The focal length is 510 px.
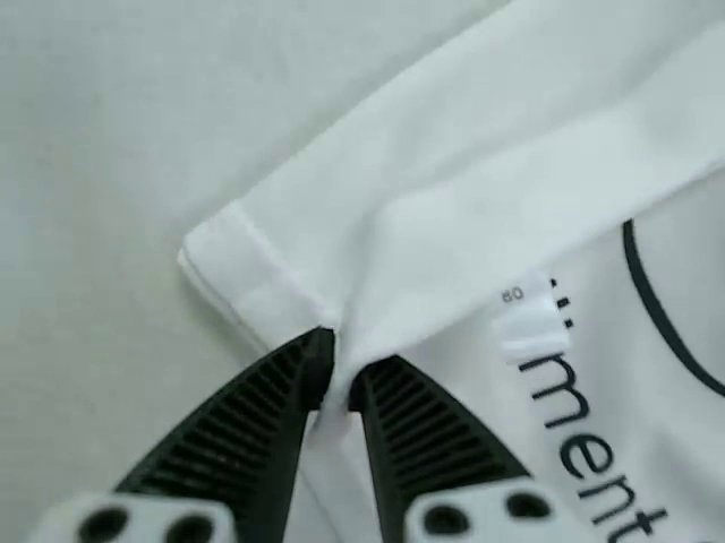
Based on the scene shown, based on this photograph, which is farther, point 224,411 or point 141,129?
point 141,129

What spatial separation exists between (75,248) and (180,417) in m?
0.060

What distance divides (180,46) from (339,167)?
0.058 meters

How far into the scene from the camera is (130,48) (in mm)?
148

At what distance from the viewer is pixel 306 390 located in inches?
4.48

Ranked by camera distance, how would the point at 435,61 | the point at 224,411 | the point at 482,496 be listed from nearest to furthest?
the point at 482,496 → the point at 224,411 → the point at 435,61

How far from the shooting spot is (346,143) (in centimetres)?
14.1

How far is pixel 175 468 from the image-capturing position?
0.085 metres

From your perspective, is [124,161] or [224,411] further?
[124,161]

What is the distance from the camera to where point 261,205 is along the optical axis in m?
0.143

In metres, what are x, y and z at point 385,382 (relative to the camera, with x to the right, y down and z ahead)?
(0.005, 0.024, 0.111)

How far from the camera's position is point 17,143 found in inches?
6.06

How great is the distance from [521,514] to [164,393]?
4.48 inches

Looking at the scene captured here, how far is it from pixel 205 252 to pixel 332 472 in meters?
0.074

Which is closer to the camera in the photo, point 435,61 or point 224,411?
point 224,411

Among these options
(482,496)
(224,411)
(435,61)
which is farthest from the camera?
(435,61)

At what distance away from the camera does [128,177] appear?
15.0 cm

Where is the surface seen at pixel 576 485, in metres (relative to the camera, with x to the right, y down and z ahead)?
(0.063, 0.064, 0.152)

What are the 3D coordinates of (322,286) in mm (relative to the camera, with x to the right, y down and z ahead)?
(-11, 5, 140)

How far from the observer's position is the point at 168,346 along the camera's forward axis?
15.3 cm

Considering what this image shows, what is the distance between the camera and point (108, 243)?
0.152 m

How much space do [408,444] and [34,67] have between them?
0.152 m

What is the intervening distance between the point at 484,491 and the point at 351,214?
8.3cm
